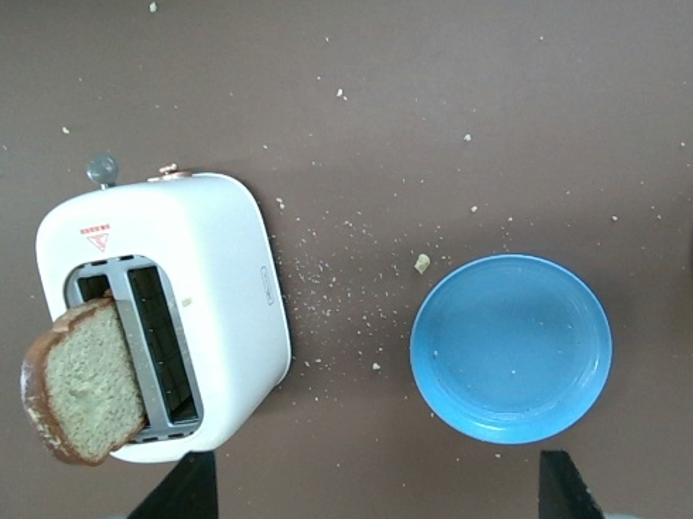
Input: Check the distance from my fingertips to the blue plate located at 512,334. Answer in millimetres.
Output: 407
Input: Robot self-check: advance 530 mm in gripper direction; still short of the slice located at 78,379?
Output: No.
Input: Move the end effector until it points at the toaster — how far in each direction, sideways and vertical, in millimetres?
Output: 167 left, 50 up
Input: Is the slice located at 78,379 further left than the gripper is?
Output: Yes.
